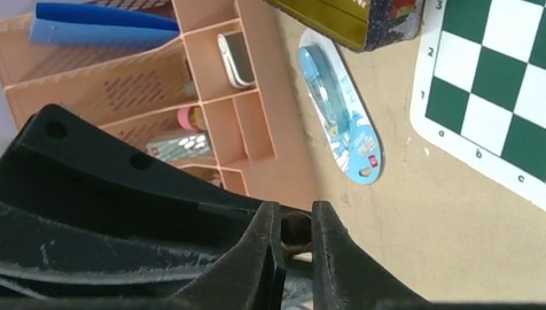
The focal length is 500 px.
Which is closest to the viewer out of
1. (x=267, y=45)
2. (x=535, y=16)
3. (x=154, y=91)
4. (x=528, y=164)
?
(x=535, y=16)

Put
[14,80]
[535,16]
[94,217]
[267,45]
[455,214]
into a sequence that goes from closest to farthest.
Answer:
[94,217]
[535,16]
[455,214]
[267,45]
[14,80]

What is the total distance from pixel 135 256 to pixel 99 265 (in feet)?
0.04

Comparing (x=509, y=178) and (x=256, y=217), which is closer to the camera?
(x=256, y=217)

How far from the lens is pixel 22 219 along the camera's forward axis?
0.569 ft

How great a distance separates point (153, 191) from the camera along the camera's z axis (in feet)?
0.61

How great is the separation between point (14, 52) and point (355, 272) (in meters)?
0.76

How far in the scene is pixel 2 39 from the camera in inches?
28.23

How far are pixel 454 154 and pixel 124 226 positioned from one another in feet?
0.93

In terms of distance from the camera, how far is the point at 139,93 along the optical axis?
80.3cm

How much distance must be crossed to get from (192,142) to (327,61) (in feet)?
1.01

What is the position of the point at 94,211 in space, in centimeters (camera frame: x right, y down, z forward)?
(-6.8, 2.2, 19.3)

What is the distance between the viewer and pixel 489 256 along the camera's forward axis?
1.294ft

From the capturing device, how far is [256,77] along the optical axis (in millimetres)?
556

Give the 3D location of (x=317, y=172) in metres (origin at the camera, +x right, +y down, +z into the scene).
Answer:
(0.053, 0.021, 0.591)

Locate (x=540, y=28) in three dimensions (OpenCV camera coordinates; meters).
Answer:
(0.167, -0.079, 0.299)

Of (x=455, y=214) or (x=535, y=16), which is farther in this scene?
(x=455, y=214)

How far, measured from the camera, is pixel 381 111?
45.6 centimetres

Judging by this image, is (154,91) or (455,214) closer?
(455,214)

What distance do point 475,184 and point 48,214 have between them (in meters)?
0.31

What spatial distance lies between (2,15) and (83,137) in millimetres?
671

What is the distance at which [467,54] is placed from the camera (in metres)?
0.35

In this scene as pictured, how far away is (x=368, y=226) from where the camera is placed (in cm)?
53.2
